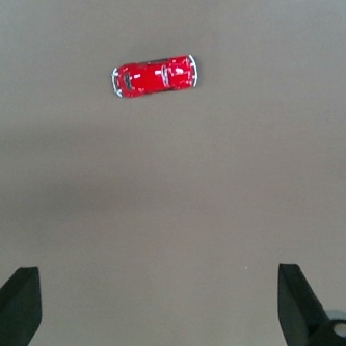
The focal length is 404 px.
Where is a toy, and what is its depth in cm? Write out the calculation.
Location: (154, 76)
Edges: (113, 83), (196, 70)
Size in pixels = √((196 − 113)² + (83 − 70)²) = 84 px
Physical size ≈ 11.8 cm
Depth = focal length × physical size ÷ size in pixels = 404 × 11.8 ÷ 84 = 56.8 cm
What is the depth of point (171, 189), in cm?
60.2
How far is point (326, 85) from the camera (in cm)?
57.1
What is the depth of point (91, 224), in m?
0.61
